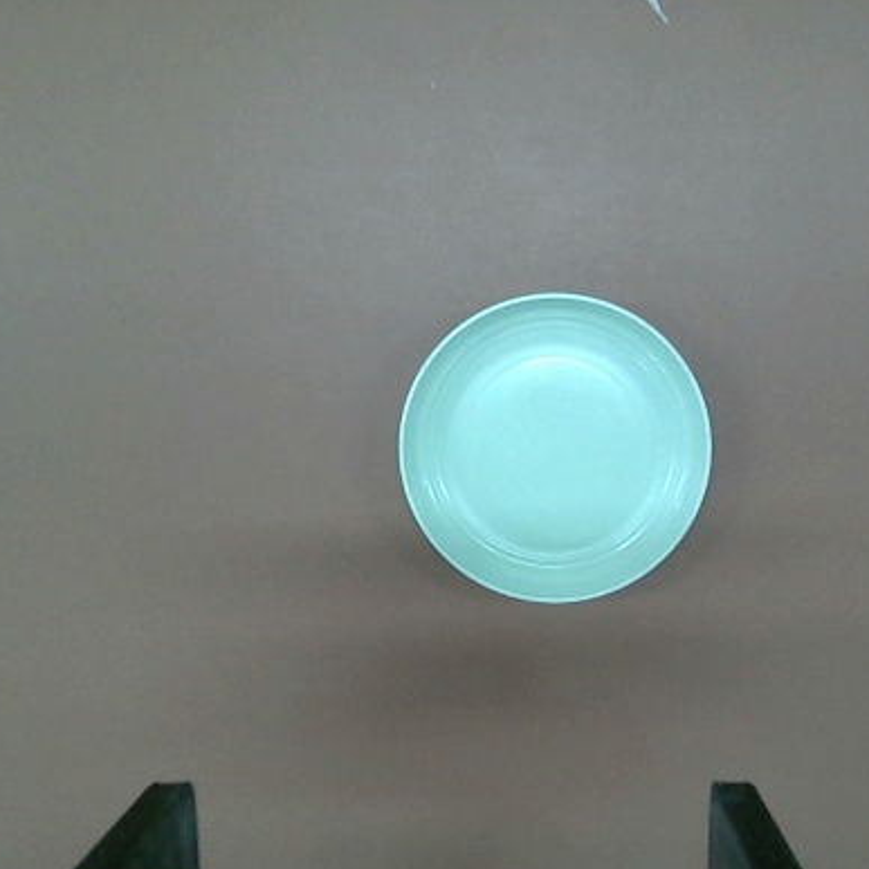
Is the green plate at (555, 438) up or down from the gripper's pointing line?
Up.
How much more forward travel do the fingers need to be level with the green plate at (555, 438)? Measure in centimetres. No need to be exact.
About 41 centimetres.
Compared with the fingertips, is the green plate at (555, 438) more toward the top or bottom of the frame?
Top.
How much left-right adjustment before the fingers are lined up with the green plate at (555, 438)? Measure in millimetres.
Right 39 millimetres.
